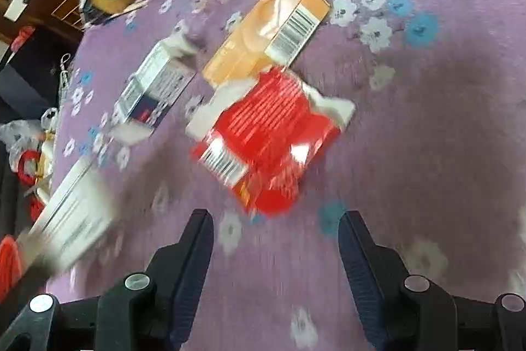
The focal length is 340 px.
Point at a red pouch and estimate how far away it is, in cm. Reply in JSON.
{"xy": [266, 139], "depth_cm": 20.9}
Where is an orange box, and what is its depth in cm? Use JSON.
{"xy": [281, 23], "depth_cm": 22.5}
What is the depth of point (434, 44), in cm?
18.9
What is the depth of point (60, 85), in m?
1.107
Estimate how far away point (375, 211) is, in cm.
17.6
